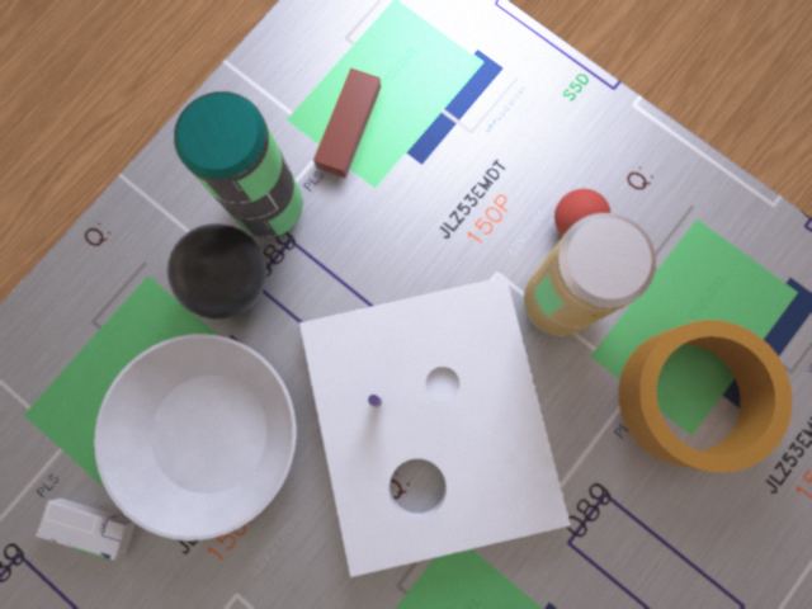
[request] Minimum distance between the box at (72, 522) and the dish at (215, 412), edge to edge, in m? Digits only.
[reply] 0.016
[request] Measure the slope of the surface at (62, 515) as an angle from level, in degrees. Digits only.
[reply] 0
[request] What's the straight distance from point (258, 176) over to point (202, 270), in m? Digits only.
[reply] 0.080
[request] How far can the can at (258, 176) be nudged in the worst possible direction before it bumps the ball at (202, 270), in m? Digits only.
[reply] 0.005
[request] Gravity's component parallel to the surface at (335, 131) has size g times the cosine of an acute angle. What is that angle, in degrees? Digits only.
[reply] 90
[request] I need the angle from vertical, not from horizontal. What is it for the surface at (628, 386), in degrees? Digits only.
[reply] 0
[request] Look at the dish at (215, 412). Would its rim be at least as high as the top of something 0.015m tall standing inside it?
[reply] yep
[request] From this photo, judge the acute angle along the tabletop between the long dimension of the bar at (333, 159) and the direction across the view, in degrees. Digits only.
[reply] 70
